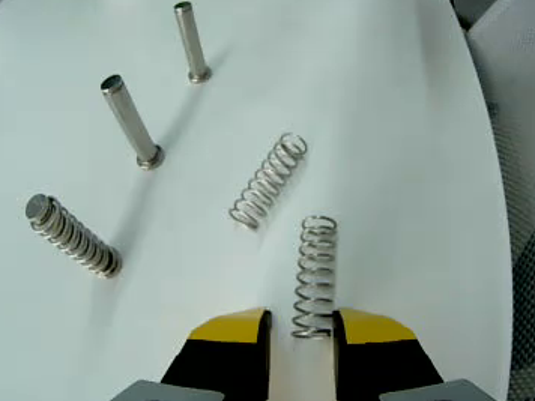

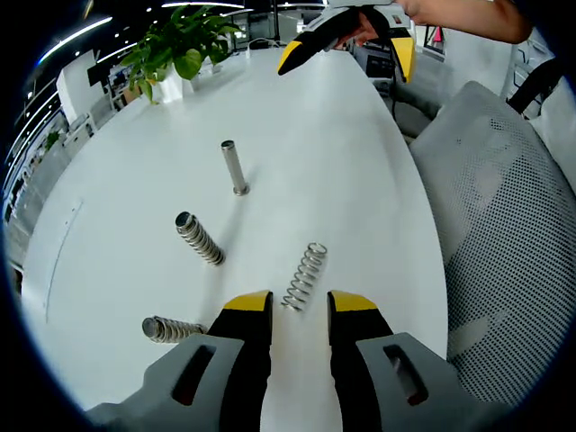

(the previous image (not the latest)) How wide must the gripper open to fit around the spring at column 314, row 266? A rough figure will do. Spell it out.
seventeen millimetres
